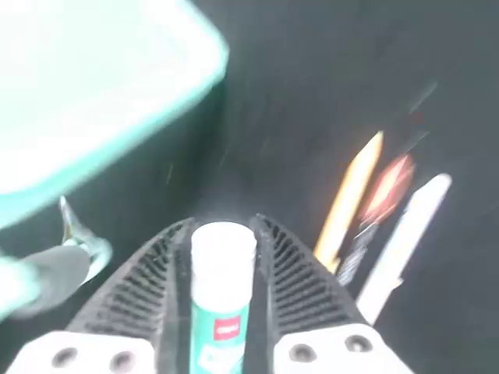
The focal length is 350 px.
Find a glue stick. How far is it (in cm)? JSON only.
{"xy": [224, 245], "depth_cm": 11.6}
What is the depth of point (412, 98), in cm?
27.9
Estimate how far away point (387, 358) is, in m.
0.074
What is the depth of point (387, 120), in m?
0.273
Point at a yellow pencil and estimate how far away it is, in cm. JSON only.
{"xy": [357, 174], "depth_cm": 26.2}
